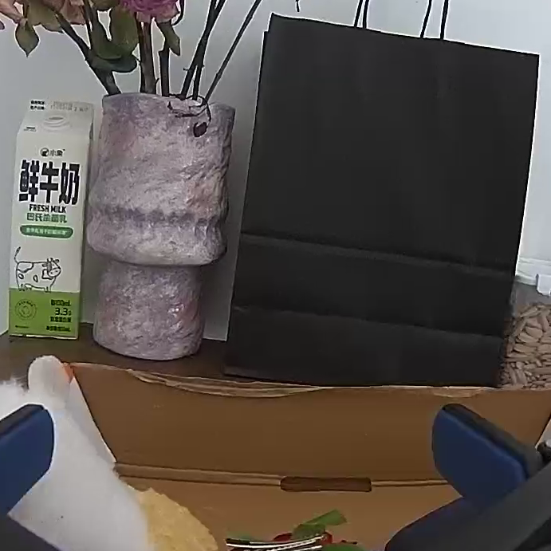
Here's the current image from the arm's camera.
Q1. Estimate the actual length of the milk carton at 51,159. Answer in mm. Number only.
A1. 233

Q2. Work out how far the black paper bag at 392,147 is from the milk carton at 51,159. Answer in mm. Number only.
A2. 316

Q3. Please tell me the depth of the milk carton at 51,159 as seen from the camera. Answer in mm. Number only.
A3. 541

